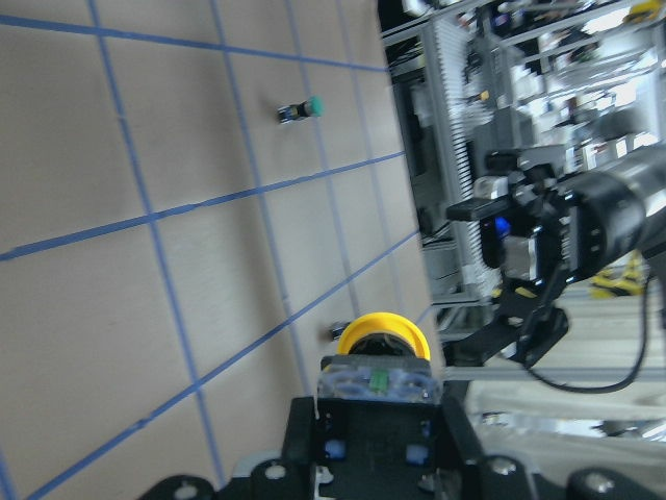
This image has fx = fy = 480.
### the spot at pixel x=314, y=24 vs the spot at pixel x=213, y=279, which is further away
Return JSON.
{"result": "spot at pixel x=314, y=24"}

### what is distance of the spot at pixel x=94, y=279 to the camera
Answer in cm. A rough figure will do. Return JSON.
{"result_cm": 56}

### Depth estimate for the spot at pixel x=339, y=277, please. Answer in cm. A rough figure will do. Return JSON.
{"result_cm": 106}

